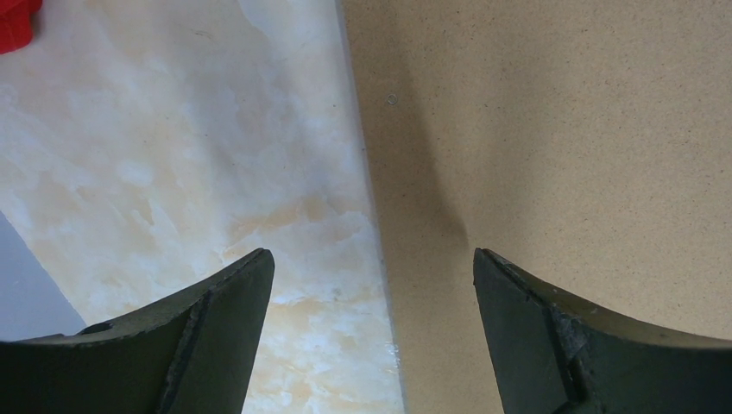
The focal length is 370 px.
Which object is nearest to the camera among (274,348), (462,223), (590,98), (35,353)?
(35,353)

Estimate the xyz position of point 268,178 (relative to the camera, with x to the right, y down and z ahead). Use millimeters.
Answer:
(-45, -13, 163)

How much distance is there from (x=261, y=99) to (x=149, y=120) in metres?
0.053

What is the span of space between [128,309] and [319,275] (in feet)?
0.393

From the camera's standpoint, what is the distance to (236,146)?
15.9 centimetres

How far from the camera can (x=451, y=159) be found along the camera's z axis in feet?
0.481

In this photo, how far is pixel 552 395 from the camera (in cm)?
8.4

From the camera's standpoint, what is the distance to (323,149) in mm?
154

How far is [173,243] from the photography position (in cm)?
18.6

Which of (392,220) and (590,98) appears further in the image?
(392,220)

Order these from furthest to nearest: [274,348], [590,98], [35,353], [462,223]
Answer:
1. [274,348]
2. [462,223]
3. [590,98]
4. [35,353]

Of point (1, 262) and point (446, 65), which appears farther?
point (1, 262)

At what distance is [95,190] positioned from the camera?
0.587 ft

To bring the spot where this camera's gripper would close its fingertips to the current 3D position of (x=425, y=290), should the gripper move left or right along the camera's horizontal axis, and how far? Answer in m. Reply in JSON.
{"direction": "right", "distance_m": 0.025}

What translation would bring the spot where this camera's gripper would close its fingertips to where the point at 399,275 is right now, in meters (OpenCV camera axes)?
(0.012, 0.012, 0.024)

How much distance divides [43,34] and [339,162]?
131 mm

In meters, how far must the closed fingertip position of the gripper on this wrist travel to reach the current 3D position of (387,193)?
0.027

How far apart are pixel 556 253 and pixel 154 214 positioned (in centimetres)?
18.6

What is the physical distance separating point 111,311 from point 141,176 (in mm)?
95

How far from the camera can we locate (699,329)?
0.161 meters

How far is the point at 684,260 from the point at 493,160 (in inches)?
3.52

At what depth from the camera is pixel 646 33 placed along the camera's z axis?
0.119 m

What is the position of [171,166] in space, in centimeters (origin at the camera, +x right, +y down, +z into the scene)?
(-9.1, -1.9, 16.7)

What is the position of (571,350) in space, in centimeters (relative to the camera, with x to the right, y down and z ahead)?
(4.1, 3.0, 7.6)

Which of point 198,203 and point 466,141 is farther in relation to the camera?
point 198,203

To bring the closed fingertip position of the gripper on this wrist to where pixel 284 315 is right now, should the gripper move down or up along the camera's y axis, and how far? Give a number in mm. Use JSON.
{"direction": "down", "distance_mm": 37}

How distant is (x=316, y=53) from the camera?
0.138 meters
